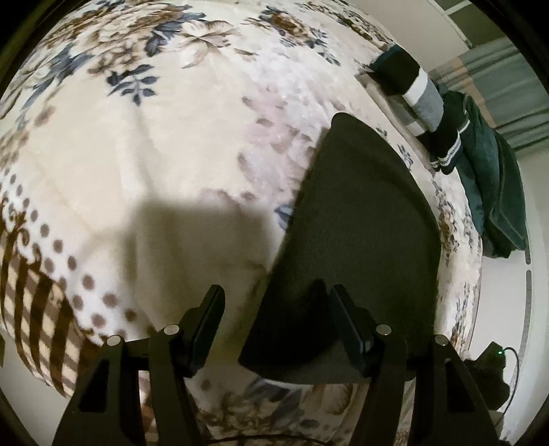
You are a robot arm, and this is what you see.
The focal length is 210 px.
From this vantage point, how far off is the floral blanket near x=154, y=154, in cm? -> 13.6 cm
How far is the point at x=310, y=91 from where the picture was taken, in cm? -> 23.5 cm
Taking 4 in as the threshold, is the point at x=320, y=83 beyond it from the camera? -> yes
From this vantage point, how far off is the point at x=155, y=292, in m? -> 0.124 m
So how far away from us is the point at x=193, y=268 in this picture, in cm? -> 14.2 cm
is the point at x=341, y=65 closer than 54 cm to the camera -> yes
